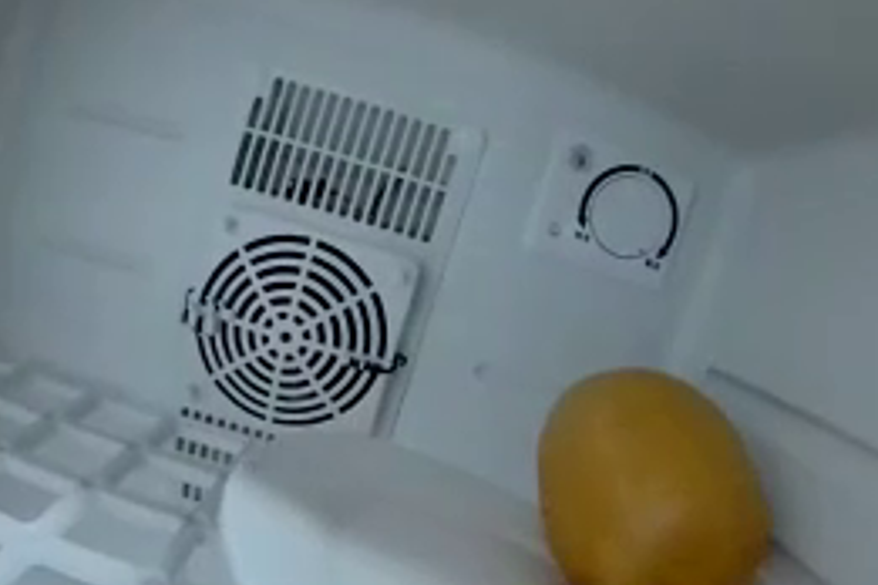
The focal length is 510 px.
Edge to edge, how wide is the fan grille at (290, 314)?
roughly 3.0in
